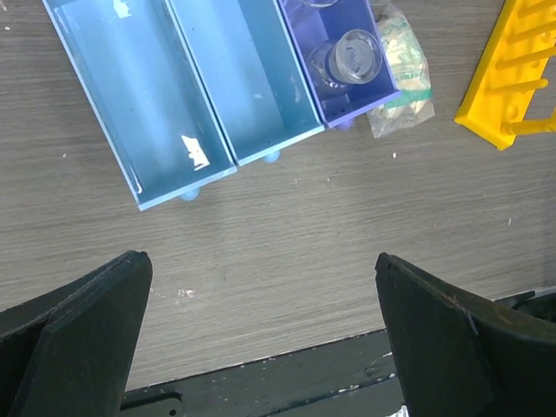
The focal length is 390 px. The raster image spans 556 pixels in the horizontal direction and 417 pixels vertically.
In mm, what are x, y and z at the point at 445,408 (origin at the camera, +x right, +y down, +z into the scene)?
(40, 48, 93)

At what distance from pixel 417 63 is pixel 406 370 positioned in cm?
34.2

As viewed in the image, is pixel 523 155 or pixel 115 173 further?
pixel 523 155

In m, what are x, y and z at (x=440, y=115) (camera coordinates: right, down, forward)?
(0.178, -0.102, 0.430)

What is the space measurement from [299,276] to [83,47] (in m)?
0.279

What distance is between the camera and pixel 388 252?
427 millimetres

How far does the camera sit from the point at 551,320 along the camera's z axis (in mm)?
503

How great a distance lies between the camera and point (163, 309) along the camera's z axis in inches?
13.97

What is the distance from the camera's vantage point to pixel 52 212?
1.039 feet

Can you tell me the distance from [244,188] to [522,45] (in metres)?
0.350

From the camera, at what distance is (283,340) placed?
39.7 centimetres

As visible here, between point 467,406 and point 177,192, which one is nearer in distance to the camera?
point 467,406

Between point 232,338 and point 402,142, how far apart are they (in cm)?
26.8

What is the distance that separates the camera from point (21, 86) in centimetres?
30.0

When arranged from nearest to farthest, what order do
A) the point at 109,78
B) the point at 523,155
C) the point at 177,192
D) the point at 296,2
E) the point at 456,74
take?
the point at 177,192 → the point at 109,78 → the point at 296,2 → the point at 456,74 → the point at 523,155

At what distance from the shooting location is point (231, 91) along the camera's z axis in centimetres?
34.9

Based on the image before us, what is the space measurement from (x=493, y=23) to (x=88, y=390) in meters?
0.514

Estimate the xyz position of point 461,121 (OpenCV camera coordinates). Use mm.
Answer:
(202, -96, 433)

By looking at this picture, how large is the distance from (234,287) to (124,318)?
0.257 metres

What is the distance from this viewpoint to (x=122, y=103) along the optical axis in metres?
0.322

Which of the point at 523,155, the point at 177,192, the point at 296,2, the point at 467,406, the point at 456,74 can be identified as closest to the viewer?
the point at 467,406

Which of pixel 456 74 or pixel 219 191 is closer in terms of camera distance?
pixel 219 191

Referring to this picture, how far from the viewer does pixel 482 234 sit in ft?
1.534
